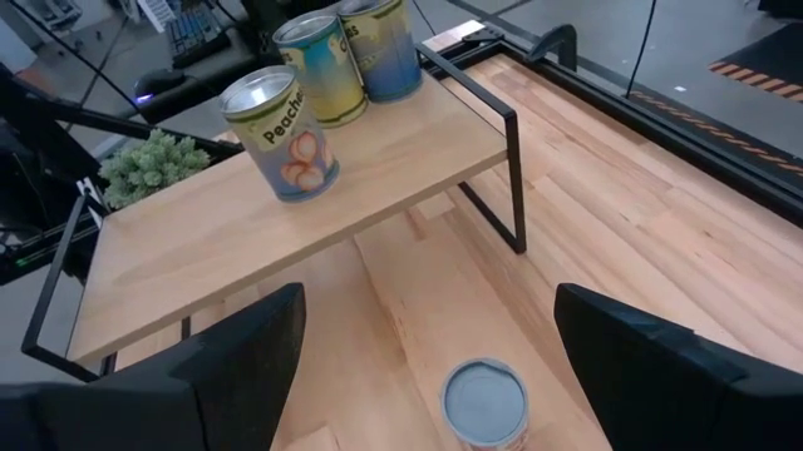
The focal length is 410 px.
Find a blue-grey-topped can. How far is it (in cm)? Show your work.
Pixel: (483, 396)
Edges: (442, 404), (527, 404)
Span in the image = 527 − 442 = 85 px
Real span ≈ 6.3 cm
Distance = focal length × real span / span in the image = 410 × 6.3 / 85 = 30.4 cm
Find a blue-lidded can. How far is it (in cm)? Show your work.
Pixel: (374, 19)
Edges: (354, 53), (412, 40)
Span in the image = √((412 − 354)² + (53 − 40)²) = 59 px
Real span ≈ 5.9 cm
Distance = focal length × real span / span in the image = 410 × 5.9 / 59 = 41.0 cm
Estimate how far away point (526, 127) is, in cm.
59.3
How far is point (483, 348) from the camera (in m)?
0.386
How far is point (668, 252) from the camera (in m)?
0.401
